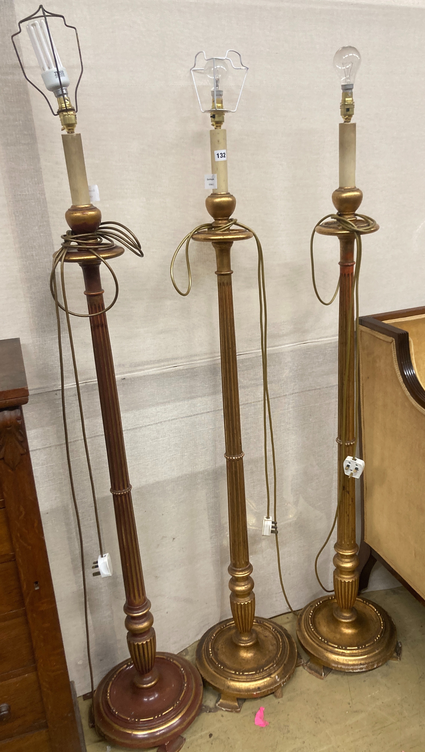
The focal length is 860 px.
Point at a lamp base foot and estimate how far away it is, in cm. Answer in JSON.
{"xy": [246, 661], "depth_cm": 236.0}
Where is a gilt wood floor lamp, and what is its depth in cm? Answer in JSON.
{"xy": [145, 674], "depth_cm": 223.7}
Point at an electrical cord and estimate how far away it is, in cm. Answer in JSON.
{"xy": [61, 259], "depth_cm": 187.5}
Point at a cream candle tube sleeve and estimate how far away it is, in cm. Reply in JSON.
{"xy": [76, 168], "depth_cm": 184.7}
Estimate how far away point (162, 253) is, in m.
2.17
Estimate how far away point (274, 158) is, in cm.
222.1
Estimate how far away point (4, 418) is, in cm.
171.0
